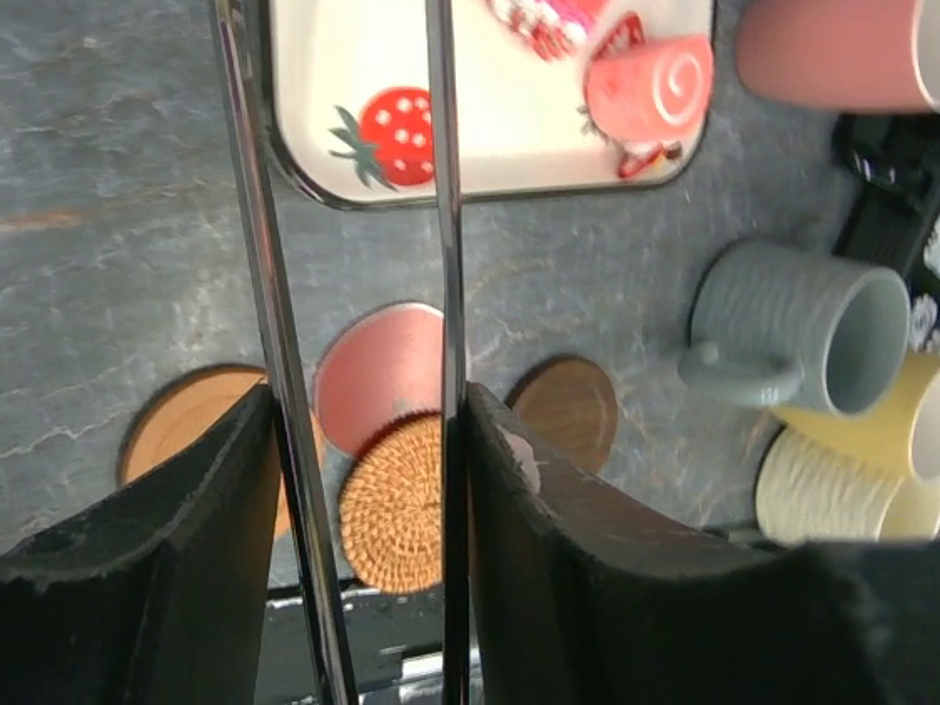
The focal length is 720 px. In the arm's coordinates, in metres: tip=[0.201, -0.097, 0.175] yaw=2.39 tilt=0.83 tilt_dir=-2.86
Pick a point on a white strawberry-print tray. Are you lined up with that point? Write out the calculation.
White strawberry-print tray: pixel (348, 69)
Going straight down, the gripper lands at: (168, 282)
Error right in the picture ≈ 0.079 m
Error up in the picture ≈ 0.086 m
Picture right, in the arm's axes = (cos(yaw), sin(yaw)) = (cos(2.39), sin(2.39)) = (-0.731, 0.683)
Picture up, in the arm's axes = (-sin(yaw), cos(yaw)) = (-0.683, -0.731)
Move = error right × picture right + error up × picture up = 0.079 × (-0.731, 0.683) + 0.086 × (-0.683, -0.731) = (-0.116, -0.009) m
Goal = tip + move = (0.201, -0.097) + (-0.116, -0.009) = (0.085, -0.106) m
Distance to move = √((-0.116)² + (-0.009)²) = 0.116 m
Lined up (within 0.02 m)? 0.116 ≥ 0.02, so no
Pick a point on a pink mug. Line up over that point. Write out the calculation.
Pink mug: pixel (869, 37)
Going straight down, the gripper lands at: (168, 282)
Error right in the picture ≈ 0.335 m
Error up in the picture ≈ 0.108 m
Picture right, in the arm's axes = (cos(yaw), sin(yaw)) = (cos(2.39), sin(2.39)) = (-0.731, 0.683)
Picture up, in the arm's axes = (-sin(yaw), cos(yaw)) = (-0.683, -0.731)
Move = error right × picture right + error up × picture up = 0.335 × (-0.731, 0.683) + 0.108 × (-0.683, -0.731) = (-0.319, 0.150) m
Goal = tip + move = (0.201, -0.097) + (-0.319, 0.150) = (-0.118, 0.053) m
Distance to move = √((-0.319)² + 0.150²) = 0.353 m
Lined up before the move (within 0.02 m)? 0.353 ≥ 0.02, so no
